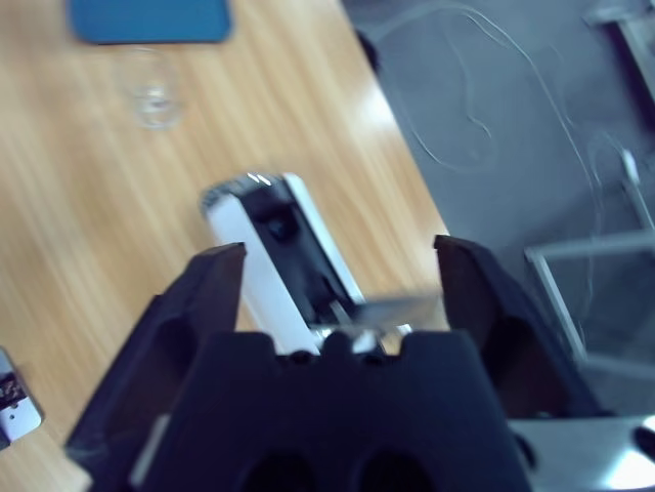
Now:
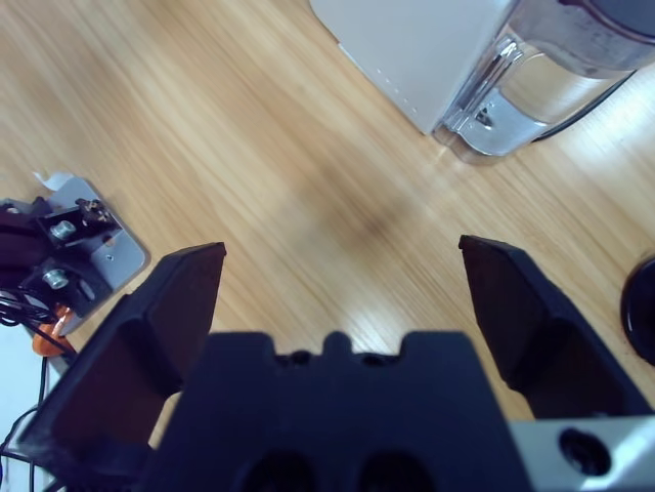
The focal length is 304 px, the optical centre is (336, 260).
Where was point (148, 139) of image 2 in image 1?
[64, 325]
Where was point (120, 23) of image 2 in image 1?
[63, 224]
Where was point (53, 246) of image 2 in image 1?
out of view
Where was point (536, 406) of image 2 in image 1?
on the gripper
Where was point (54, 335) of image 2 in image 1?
out of view
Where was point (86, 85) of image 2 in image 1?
[20, 269]
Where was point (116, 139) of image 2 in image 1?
[36, 320]
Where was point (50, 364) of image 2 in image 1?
out of view
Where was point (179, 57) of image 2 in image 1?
[108, 267]
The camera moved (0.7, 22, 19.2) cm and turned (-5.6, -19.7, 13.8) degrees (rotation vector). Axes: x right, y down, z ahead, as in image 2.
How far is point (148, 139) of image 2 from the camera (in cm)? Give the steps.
In image 1: (64, 325)
Lens distortion: small
With the camera's turn undone = (64, 325) rotated by (5.6, 19.7, -13.8) degrees = (229, 324)
Disparity in y = 324 − 139 = 185 px
Pixels from centre = 324 − 260 = 64 px
Depth = (focal length × move down − pixels from centre × move ahead) ÷ disparity = (304 × 22 − 64 × 19.2) ÷ 185 = (6688 − 1228.8) ÷ 185 = 5459.2 ÷ 185 = 29.5 cm
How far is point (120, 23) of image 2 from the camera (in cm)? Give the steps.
In image 1: (63, 224)
Lens distortion: too large to triangulate
Depth ≈ 30.0 cm
